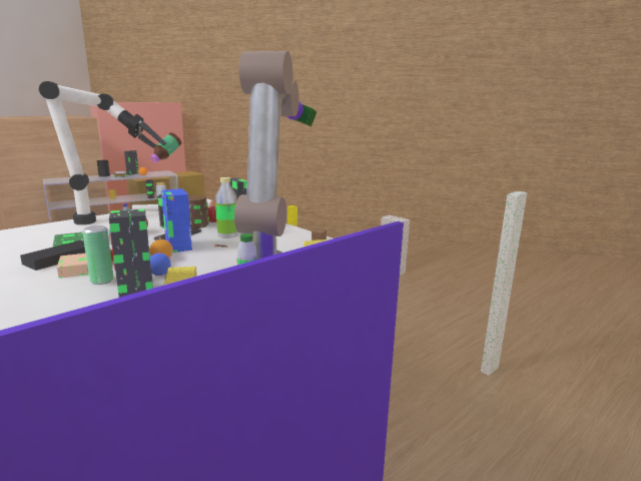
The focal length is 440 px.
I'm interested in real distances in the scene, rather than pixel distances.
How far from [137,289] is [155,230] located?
0.541 meters

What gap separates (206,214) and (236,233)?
0.547 ft

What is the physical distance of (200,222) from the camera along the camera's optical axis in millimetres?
1486

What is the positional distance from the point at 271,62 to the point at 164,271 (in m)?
0.560

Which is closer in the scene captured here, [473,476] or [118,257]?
[118,257]

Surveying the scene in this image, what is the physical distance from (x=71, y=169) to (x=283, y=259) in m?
0.971

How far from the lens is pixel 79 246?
3.933 ft

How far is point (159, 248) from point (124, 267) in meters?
0.226

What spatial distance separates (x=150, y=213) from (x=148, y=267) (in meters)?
0.794

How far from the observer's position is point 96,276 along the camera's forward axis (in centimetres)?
100.6

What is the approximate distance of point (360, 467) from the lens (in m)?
1.363

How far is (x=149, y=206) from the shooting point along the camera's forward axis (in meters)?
1.702

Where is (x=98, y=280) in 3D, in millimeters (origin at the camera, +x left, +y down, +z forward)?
(526, 93, 1010)

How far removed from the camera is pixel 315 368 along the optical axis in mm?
1097

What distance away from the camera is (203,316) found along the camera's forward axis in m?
0.822

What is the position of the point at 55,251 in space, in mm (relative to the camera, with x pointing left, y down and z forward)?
(720, 29, 1154)

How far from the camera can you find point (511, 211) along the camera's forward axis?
6.768ft

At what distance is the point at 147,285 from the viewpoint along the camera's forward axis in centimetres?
95.9

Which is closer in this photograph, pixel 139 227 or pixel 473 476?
pixel 139 227

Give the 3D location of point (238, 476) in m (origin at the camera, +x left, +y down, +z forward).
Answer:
(0.188, 0.538, 0.990)
